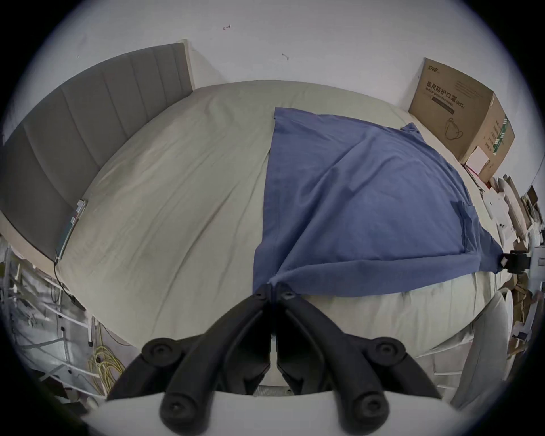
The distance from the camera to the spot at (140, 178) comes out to 0.248 m.
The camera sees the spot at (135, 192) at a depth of 0.227 m.
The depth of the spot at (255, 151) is 0.277 m.
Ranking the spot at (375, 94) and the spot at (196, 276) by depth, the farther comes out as the spot at (375, 94).
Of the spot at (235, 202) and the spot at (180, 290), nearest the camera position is the spot at (180, 290).
